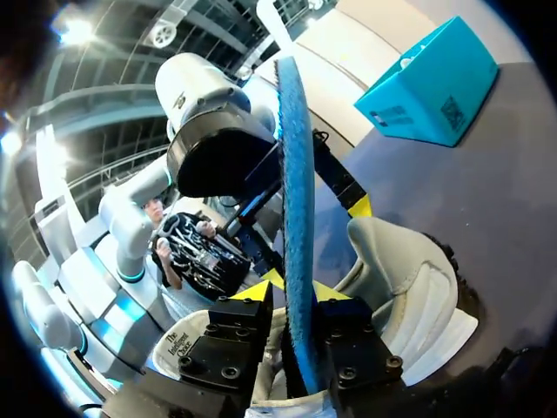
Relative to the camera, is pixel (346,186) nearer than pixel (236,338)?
no
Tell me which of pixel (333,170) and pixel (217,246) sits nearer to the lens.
pixel (333,170)
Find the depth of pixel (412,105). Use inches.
~8.1 inches
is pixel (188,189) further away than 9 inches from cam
no
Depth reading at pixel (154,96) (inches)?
~105.2 inches
